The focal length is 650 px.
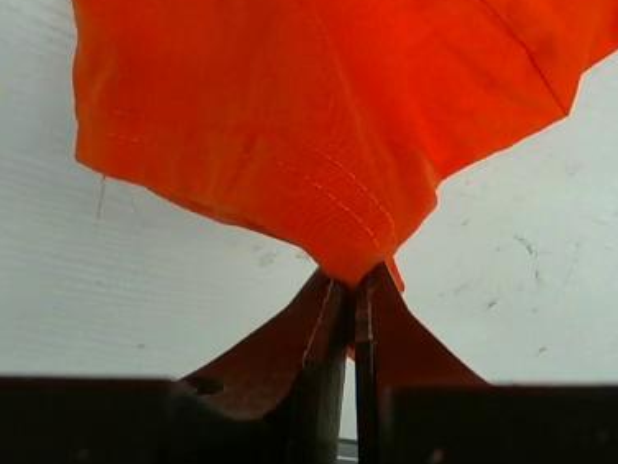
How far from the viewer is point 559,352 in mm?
340

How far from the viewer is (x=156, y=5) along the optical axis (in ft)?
0.625

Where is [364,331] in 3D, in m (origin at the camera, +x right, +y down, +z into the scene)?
(0.008, 0.015, 0.097)

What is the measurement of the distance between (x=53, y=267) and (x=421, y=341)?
8.08 inches

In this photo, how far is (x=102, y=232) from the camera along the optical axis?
25.6cm

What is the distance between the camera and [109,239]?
0.258m

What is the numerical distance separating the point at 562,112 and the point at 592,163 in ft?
0.166

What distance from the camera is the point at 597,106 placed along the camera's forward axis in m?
0.253

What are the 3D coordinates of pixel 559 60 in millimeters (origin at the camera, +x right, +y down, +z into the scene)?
(89, -61, 217)

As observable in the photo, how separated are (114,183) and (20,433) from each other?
8.65 inches

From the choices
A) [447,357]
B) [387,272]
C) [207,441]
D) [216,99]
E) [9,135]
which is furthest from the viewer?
[9,135]

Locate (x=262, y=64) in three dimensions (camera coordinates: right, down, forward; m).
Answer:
(-0.014, -0.051, 0.195)

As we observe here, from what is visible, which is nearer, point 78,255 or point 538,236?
point 78,255

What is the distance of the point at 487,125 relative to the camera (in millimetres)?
236

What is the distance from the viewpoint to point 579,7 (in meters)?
0.210

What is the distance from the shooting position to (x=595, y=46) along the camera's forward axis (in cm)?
22.5

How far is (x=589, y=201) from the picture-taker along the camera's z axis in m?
0.283

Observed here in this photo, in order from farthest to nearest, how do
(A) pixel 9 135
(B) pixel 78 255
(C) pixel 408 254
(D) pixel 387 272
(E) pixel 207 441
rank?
(C) pixel 408 254, (B) pixel 78 255, (A) pixel 9 135, (D) pixel 387 272, (E) pixel 207 441

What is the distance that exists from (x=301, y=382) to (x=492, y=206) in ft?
0.711

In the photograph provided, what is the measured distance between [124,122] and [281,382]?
0.148m

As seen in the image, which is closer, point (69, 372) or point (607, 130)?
point (607, 130)

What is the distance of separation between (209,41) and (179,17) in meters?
0.011

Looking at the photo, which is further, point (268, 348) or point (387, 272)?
point (387, 272)
